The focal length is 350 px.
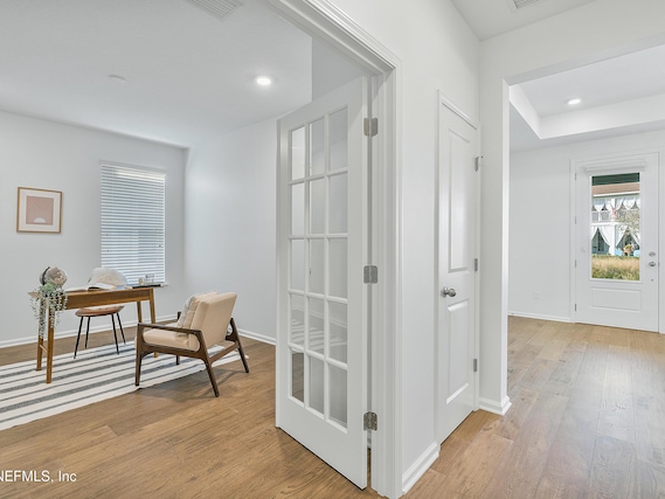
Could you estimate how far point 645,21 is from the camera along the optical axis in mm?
2095

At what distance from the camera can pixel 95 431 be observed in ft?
7.36

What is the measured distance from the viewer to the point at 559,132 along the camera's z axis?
5.00 metres

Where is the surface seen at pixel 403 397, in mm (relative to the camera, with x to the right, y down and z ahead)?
(352, 738, 1740)

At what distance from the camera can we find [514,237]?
5.87m

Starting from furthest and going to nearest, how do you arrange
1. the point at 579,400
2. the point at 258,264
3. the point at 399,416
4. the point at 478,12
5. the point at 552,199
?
the point at 552,199 → the point at 258,264 → the point at 579,400 → the point at 478,12 → the point at 399,416

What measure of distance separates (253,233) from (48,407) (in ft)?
8.73

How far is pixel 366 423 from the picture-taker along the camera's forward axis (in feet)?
5.73

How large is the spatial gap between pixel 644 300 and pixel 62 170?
7942mm

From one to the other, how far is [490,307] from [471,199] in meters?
0.81

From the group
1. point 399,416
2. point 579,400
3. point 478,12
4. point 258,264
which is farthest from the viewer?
point 258,264

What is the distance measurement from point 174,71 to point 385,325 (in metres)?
2.95

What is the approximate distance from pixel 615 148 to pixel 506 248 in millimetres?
3811

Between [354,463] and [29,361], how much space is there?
3.69 metres

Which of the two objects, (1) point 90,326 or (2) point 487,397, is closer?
(2) point 487,397

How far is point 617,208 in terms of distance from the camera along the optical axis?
5.04 m

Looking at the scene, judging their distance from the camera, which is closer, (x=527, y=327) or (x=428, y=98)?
(x=428, y=98)

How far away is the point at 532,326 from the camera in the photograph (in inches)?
203

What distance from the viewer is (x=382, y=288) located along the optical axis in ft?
5.57

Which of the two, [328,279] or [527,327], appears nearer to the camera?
[328,279]

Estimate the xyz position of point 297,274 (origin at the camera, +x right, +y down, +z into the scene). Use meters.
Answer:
(-0.22, 0.15, 2.13)

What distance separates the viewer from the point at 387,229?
1692 mm

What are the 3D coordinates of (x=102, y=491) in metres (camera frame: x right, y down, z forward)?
(-1.16, 1.22, 1.71)
